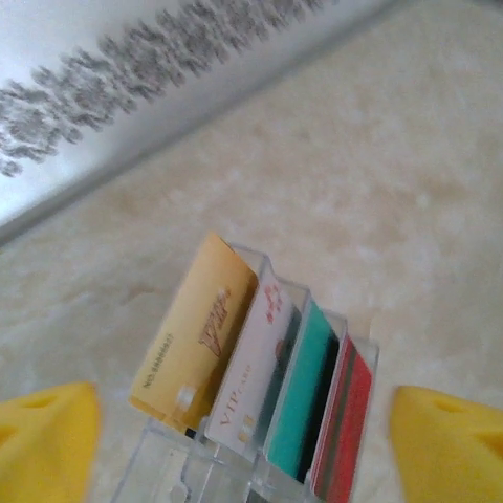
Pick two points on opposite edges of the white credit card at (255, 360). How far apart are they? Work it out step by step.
Real size ≈ 8.5 cm
Endpoints: (227, 445), (281, 284)
Apparent size = sqrt((281 - 227)^2 + (445 - 284)^2) = 170 px
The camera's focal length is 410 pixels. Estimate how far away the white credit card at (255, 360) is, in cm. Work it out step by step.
Depth = focal length * real size / apparent size = 410 * 8.5 / 170 = 20.5 cm
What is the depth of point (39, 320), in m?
0.31
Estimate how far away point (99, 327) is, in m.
0.31
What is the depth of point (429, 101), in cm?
43.9
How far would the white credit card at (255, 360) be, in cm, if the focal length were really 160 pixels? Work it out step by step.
Depth = focal length * real size / apparent size = 160 * 8.5 / 170 = 8.0 cm
